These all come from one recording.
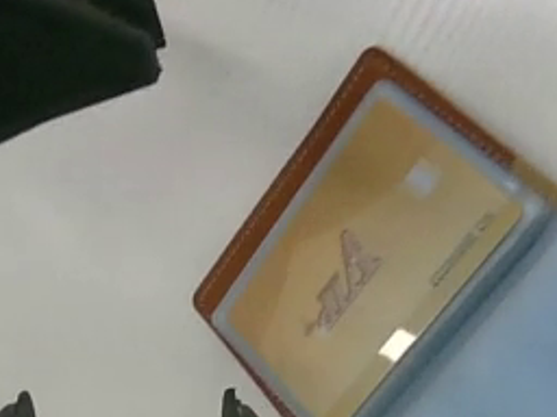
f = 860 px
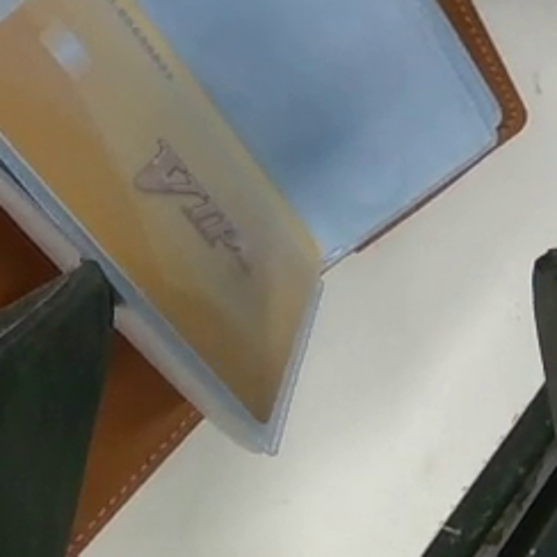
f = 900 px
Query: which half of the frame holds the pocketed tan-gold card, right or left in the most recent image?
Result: left
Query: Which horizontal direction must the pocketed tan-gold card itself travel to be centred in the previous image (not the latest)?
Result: left
